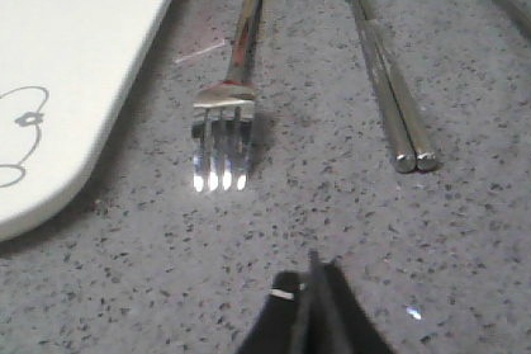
Q1. The fork at column 223, row 104, left of the hand or right of it?
A1. Left

Q2. In the end effector's frame, what displacement reaches the tray at column 23, row 41?
A2. Left: 0.146 metres; up: 0.009 metres; forward: 0.220 metres

Q3. Is the fork at column 223, row 104 higher or lower than the gripper's aim point in the wrist camera, and by what distance?
A3. Up: 0.004 metres

Q4. How much more must the gripper move forward for its fingers to be level with the fork at column 223, row 104?
A4. Roughly 0.125 metres

